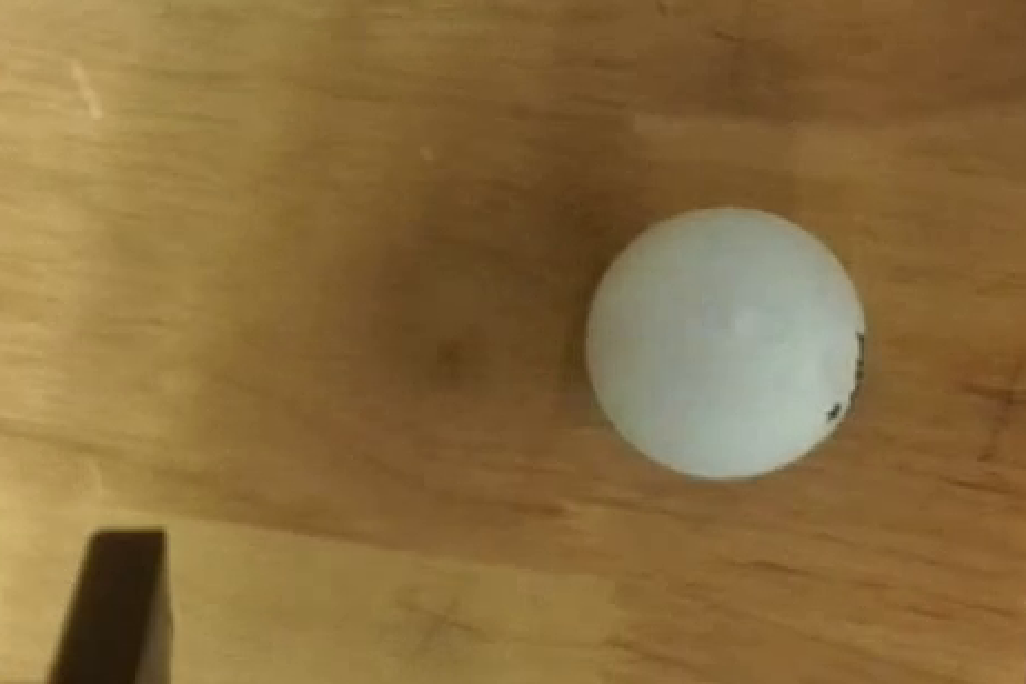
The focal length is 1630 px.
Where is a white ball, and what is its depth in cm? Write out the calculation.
Pixel: (725, 347)
Endpoints: (587, 344), (862, 344)
Apparent size = 862 − 587 = 275 px
Physical size ≈ 3.8 cm
Distance from the camera = focal length × physical size / apparent size = 1630 × 3.8 / 275 = 22.5 cm
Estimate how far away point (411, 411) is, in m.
0.263
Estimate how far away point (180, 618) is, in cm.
26.8
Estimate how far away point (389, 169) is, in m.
0.254
